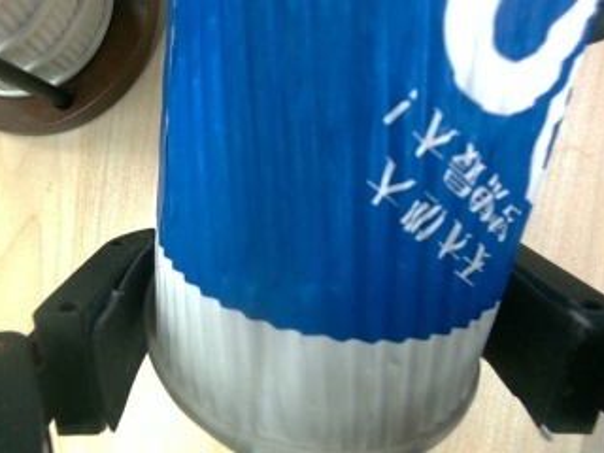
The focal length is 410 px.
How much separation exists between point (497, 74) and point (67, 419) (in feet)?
0.248

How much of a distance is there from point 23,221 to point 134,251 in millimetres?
117

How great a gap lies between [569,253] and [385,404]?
0.488 feet

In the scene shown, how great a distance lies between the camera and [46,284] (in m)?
0.164

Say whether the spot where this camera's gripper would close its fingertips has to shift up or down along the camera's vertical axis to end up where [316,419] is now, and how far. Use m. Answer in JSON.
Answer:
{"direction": "down", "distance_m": 0.018}

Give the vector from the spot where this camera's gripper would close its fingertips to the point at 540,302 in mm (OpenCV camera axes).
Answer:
(36, 4, -49)

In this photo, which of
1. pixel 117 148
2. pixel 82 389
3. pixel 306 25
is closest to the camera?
pixel 306 25

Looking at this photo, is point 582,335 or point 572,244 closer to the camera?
point 582,335

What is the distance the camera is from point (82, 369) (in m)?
0.059

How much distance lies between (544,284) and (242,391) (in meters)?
0.049

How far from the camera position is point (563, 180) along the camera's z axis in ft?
0.554

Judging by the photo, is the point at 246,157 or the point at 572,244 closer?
the point at 246,157

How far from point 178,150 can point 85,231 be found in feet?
0.442

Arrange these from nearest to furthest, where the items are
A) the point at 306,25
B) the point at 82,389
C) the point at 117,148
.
the point at 306,25 < the point at 82,389 < the point at 117,148

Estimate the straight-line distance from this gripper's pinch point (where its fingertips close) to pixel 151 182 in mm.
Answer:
84

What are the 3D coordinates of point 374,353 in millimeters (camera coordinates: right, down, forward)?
(9, 16, 51)

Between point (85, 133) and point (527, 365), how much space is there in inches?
6.64

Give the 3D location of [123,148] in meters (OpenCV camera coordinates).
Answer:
(-0.074, -0.032, 0.164)

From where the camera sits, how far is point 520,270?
0.073 metres

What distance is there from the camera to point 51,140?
16.2 centimetres

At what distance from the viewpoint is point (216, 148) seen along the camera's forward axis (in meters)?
0.048

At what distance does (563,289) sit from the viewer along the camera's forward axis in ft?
0.213

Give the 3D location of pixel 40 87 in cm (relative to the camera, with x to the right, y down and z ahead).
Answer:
(-9.0, -4.8, 13.4)

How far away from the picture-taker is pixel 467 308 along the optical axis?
2.09 inches

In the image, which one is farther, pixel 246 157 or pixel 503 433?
pixel 503 433

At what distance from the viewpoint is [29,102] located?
0.151 metres

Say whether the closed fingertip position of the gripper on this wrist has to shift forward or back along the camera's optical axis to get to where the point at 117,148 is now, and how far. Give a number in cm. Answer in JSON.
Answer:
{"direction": "forward", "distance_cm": 5.0}
